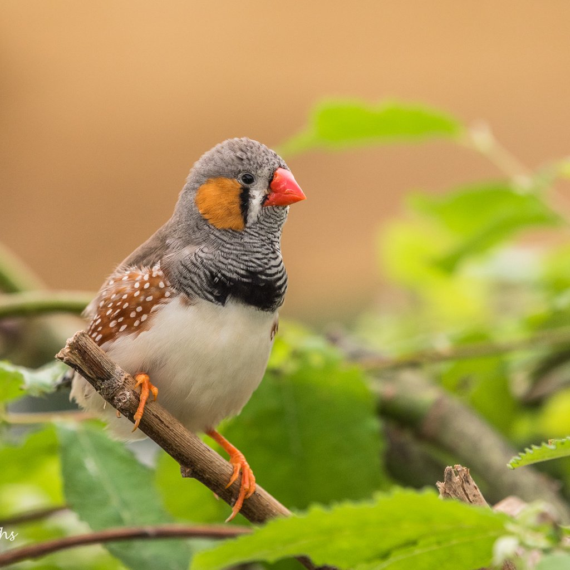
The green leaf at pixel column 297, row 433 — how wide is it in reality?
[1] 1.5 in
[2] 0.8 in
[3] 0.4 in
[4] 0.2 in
1
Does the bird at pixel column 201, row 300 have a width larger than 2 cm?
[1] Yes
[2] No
1
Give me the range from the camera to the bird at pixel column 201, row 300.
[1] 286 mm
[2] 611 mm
1
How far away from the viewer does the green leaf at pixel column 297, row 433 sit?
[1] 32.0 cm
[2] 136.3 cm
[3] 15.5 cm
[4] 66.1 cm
1
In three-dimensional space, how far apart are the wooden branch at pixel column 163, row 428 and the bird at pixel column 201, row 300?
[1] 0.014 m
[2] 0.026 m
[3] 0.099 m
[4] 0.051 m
4
